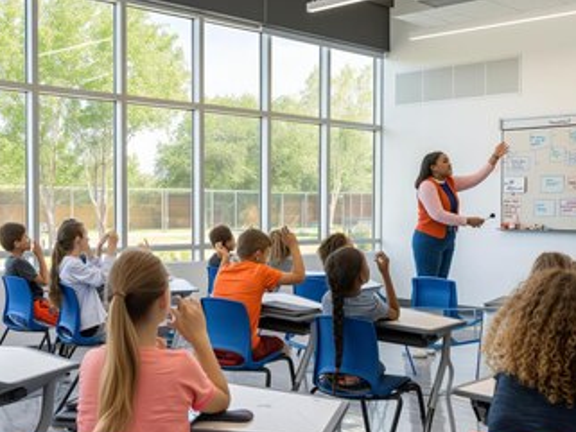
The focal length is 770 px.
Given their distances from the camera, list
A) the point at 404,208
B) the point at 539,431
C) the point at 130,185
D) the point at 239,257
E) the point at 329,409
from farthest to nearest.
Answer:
1. the point at 404,208
2. the point at 130,185
3. the point at 239,257
4. the point at 329,409
5. the point at 539,431

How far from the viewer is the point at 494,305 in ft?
13.3

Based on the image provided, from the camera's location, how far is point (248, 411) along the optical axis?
7.29 feet

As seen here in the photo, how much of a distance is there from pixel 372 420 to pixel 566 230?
158 inches

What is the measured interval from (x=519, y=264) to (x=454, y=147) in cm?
154

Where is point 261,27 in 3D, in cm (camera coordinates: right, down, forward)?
(-27, -194, 799)

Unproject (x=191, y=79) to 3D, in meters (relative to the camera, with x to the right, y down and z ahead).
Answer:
(-0.94, -1.34, 7.67)

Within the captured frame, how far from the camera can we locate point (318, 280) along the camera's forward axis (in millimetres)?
5381

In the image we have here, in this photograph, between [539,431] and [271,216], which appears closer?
[539,431]

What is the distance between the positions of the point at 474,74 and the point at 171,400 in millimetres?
7238

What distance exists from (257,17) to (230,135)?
4.04 ft

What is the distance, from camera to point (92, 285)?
497 cm

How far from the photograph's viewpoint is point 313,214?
8.94 metres

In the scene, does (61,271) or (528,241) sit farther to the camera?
(528,241)

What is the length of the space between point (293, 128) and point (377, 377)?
5.40m

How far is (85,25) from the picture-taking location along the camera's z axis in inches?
274

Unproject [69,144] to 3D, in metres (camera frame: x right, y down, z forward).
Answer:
(-1.91, -0.63, 6.97)

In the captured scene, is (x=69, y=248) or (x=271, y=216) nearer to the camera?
(x=69, y=248)

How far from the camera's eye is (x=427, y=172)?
20.3ft

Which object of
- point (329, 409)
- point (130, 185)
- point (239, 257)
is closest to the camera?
point (329, 409)

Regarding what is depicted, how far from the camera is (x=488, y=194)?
8.32 meters

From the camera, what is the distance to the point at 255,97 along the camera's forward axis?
8.21 m

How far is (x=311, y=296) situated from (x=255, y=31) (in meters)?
3.68
